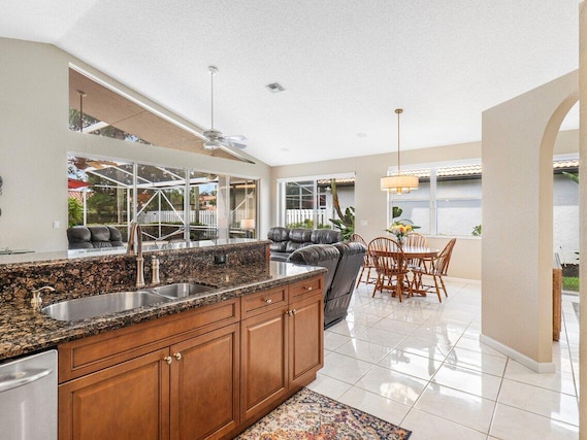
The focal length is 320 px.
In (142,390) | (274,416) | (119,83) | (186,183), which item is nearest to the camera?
(142,390)

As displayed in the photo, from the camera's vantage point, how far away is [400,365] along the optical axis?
9.30ft

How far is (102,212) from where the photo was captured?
5.82 meters

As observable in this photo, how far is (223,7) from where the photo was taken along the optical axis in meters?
3.47

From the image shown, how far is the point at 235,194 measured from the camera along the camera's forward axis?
26.8ft

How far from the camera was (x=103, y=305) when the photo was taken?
174 centimetres

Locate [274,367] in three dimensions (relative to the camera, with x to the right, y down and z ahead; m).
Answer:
(-0.12, 0.95, 2.06)

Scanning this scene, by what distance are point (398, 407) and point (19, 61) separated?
6.35 meters

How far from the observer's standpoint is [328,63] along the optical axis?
417cm

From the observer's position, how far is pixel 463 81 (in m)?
4.17

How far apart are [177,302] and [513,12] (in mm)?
3752

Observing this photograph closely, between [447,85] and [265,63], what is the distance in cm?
242

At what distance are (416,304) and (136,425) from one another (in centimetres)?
423

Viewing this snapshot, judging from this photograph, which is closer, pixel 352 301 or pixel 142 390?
pixel 142 390

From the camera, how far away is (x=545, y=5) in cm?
292

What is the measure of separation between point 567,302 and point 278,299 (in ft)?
17.0

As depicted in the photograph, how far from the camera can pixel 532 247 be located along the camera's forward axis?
2763 millimetres

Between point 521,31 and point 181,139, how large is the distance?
19.3ft

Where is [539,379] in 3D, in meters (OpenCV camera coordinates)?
(1.92, 1.26, 2.61)

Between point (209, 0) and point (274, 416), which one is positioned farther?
point (209, 0)

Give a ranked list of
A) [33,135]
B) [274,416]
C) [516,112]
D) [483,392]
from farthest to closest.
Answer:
1. [33,135]
2. [516,112]
3. [483,392]
4. [274,416]

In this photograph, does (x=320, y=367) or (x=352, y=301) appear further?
(x=352, y=301)

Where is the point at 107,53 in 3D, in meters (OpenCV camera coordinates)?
(-2.86, -2.57, 4.82)
